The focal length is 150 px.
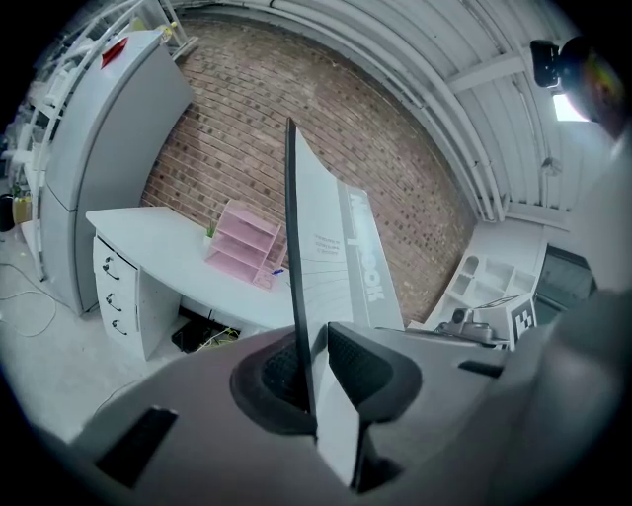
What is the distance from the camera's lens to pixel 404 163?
1059 millimetres

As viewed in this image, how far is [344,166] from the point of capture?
3.121 ft

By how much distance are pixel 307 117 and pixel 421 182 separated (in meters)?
1.117

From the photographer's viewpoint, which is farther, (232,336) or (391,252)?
(391,252)

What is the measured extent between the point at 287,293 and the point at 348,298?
632 mm

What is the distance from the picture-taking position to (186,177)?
0.705m

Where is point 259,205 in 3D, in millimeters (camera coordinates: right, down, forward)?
(-371, -286, 885)

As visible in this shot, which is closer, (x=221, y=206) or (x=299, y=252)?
(x=299, y=252)

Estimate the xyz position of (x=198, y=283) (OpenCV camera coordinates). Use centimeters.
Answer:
(-41.0, 11.4, 42.7)

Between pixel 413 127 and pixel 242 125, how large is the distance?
1.415 m

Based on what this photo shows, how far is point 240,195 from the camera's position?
0.838 m

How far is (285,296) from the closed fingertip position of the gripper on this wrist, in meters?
0.613

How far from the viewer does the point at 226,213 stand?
0.511 meters

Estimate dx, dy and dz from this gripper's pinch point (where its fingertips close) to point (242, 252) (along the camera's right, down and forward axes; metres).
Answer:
(-0.332, -0.043, 0.488)

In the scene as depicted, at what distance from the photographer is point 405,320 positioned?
5.299ft

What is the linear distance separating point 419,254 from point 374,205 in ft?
2.538

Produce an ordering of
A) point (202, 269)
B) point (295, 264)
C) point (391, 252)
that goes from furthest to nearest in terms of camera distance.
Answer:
point (391, 252) → point (202, 269) → point (295, 264)

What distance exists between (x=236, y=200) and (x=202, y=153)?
387 mm

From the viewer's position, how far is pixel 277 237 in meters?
0.954

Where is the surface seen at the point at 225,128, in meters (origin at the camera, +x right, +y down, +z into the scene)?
(-0.580, -0.763, 0.690)

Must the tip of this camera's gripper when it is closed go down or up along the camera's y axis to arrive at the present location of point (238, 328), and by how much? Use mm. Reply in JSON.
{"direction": "down", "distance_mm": 536}

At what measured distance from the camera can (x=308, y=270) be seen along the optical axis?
0.101 meters

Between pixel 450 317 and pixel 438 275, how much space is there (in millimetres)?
571

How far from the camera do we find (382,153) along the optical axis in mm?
990

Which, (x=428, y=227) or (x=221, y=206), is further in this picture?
(x=428, y=227)

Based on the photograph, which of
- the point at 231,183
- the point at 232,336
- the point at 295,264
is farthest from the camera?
the point at 232,336

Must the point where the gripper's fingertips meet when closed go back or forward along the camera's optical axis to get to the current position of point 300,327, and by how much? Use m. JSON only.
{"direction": "back", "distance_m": 0.024}
